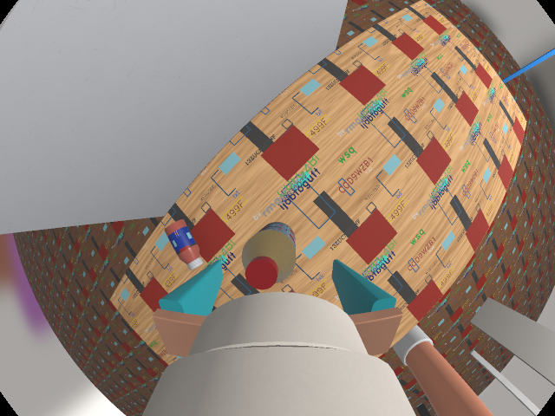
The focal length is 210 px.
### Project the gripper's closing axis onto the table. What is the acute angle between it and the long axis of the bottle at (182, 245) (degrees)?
roughly 60°

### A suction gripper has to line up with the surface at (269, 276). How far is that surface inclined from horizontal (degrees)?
roughly 0°

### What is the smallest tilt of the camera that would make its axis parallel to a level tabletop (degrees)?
roughly 85°

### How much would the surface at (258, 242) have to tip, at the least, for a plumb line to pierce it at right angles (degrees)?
roughly 62°

